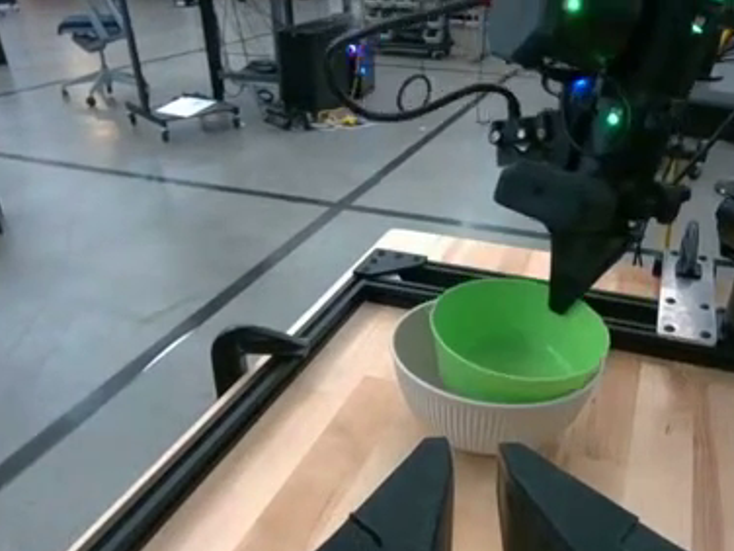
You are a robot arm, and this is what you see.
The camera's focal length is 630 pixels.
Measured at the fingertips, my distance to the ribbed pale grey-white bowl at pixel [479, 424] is 294 mm.
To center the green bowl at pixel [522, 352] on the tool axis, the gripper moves 67 mm to the right and 104 mm down.
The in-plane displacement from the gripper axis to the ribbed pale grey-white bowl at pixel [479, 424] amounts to 28 mm to the right and 122 mm down.
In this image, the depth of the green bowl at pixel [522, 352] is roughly 474 mm.
